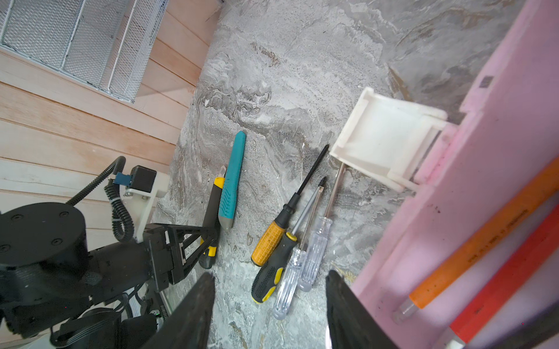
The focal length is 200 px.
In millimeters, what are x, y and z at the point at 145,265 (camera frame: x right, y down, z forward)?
(-146, 107, 237)

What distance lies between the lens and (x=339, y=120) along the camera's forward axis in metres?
0.229

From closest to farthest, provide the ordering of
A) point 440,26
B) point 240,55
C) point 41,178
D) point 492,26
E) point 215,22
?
point 492,26 < point 440,26 < point 240,55 < point 41,178 < point 215,22

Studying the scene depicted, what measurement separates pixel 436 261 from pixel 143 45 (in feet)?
1.936

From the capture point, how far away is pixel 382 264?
0.370ft

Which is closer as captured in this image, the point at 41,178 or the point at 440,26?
the point at 440,26

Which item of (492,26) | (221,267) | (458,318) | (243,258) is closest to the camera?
(458,318)

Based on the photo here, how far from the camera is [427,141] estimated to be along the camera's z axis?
4.45 inches

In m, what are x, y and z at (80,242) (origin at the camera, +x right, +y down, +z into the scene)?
(-0.164, 0.059, 0.173)

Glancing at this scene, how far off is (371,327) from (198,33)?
2.390 ft

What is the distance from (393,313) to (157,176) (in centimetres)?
29.8

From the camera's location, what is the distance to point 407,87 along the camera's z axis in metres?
0.189

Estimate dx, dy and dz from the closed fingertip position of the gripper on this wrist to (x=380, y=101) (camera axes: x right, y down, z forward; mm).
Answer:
(77, -94, 34)

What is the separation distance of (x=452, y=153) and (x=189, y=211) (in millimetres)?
426

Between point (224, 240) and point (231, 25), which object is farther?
point (231, 25)

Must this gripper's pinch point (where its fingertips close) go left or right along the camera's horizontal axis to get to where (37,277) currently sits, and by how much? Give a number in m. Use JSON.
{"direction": "left", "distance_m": 0.179}

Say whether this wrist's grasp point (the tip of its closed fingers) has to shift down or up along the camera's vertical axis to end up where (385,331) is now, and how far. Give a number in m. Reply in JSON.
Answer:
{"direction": "down", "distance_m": 0.071}

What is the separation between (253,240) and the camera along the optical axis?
0.915 feet

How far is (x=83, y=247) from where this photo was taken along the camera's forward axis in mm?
181

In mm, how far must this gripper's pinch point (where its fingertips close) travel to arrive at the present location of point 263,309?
184

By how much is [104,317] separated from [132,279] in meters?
0.157

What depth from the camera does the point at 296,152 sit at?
10.32 inches

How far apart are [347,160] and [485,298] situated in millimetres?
115

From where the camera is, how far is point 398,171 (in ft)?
0.392

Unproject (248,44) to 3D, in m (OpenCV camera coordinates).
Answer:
(-0.037, -0.249, 0.410)

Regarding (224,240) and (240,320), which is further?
(224,240)

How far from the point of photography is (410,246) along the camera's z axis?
159 millimetres
